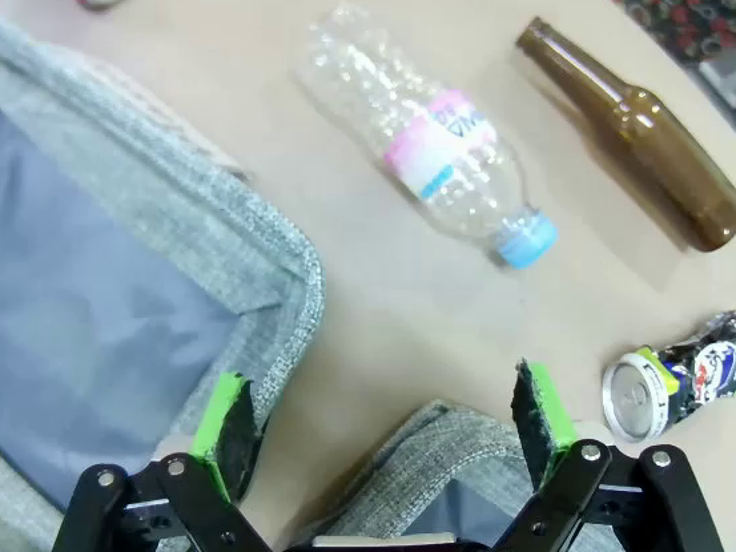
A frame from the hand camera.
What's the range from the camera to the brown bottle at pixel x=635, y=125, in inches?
About 10.0 in.
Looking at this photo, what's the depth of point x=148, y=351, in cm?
Approximately 24.1 cm.
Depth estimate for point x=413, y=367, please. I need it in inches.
Point x=413, y=367 sits about 10.5 in away.
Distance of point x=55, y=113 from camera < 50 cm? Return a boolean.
true
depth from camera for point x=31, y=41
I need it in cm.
About 17.4 cm.
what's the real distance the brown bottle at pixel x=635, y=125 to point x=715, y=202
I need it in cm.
approx 7.6 cm
